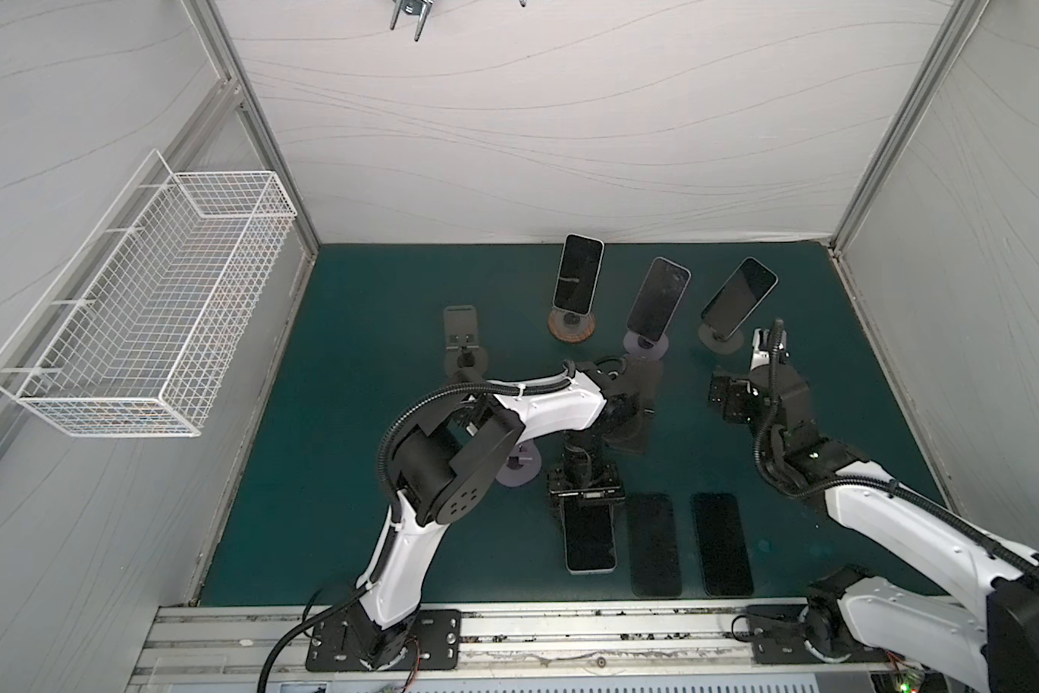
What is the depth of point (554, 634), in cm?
76.8
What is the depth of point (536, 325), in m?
1.100
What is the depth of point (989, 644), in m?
0.477
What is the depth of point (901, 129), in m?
1.036
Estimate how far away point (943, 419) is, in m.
0.973
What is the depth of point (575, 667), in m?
0.734
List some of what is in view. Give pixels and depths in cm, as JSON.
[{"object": "phone on black folding stand", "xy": [726, 557], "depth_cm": 82.2}, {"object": "white wire basket", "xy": [140, 341], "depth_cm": 69.1}, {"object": "grey round stand", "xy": [465, 361], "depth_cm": 105.8}, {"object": "wooden round stand", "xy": [572, 328], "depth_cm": 110.0}, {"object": "phone on wooden stand", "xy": [585, 253], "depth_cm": 100.8}, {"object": "aluminium base rail", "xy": [189, 643], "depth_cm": 76.3}]
